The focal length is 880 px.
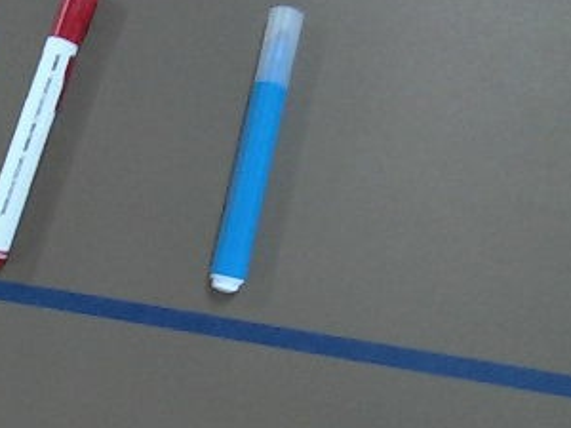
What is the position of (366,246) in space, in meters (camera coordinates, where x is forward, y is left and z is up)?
(0.394, -0.035, -0.014)

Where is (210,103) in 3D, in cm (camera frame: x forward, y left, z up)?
(40.0, 3.4, 5.0)

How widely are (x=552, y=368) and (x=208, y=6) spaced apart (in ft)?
0.71

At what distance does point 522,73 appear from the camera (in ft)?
1.31

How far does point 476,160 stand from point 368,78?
2.30 inches

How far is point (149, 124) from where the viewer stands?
40.0cm

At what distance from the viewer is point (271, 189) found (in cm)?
39.6

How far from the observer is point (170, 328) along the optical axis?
392mm

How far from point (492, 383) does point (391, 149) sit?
11.0cm

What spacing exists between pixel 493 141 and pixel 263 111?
9.9cm

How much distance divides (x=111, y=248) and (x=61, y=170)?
1.70 inches

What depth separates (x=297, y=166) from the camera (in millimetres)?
397

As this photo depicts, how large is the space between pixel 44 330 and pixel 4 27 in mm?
143

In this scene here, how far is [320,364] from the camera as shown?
39.1cm

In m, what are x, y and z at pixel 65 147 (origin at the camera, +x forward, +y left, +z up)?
(0.400, 0.101, 0.031)

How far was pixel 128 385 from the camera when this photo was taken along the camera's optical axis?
392 millimetres

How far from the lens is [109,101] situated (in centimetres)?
40.1

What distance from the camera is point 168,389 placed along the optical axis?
391 millimetres
